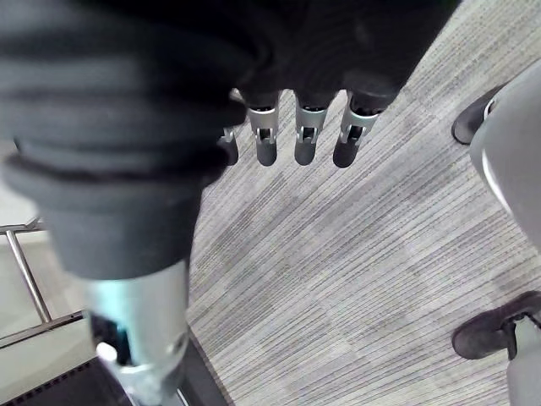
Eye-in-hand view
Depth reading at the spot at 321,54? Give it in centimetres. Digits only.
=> 6.6
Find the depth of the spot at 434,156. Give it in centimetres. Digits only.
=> 49.6
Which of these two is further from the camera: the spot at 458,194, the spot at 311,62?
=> spot at 458,194
